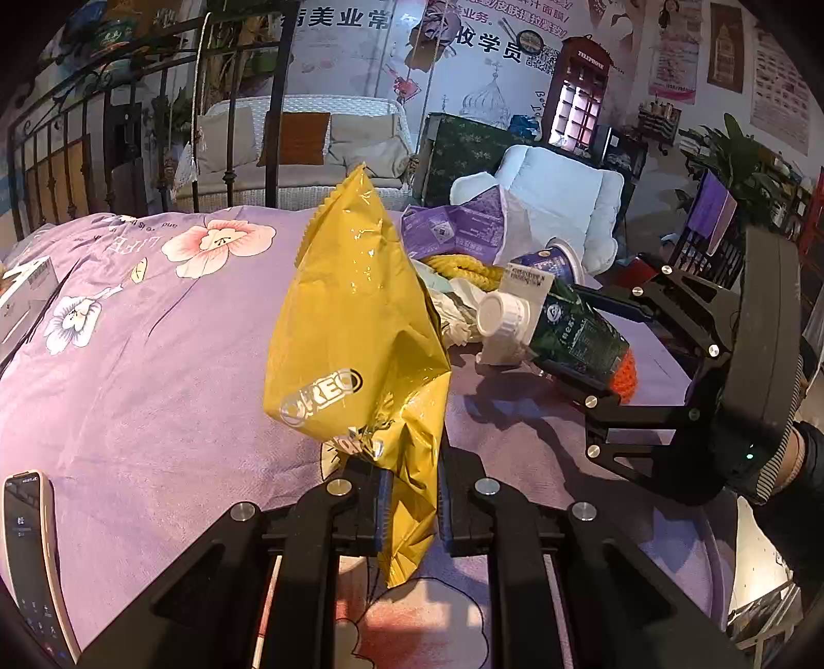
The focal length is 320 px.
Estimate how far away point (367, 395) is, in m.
0.084
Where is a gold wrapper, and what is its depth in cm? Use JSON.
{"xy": [356, 335], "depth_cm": 8.4}
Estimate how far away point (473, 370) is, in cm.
25.7
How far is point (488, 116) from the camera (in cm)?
203.6
